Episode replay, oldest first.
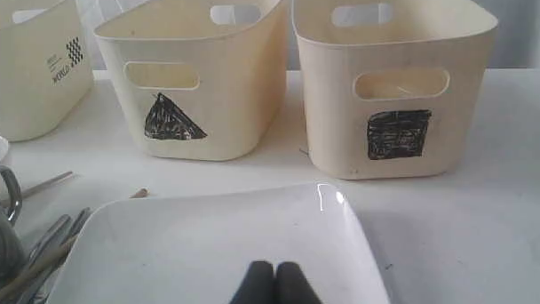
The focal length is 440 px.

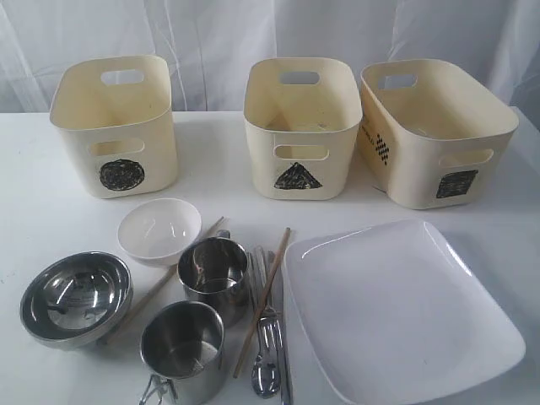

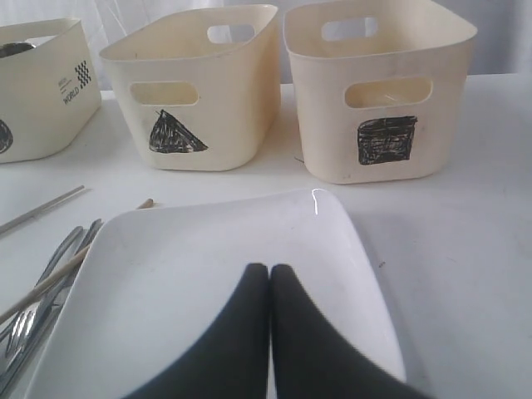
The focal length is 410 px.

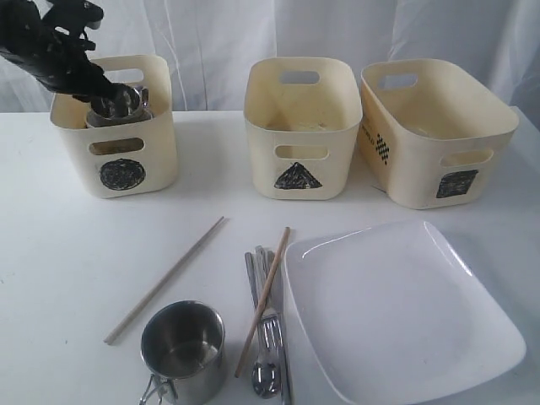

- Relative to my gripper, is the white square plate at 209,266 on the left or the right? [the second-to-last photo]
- left
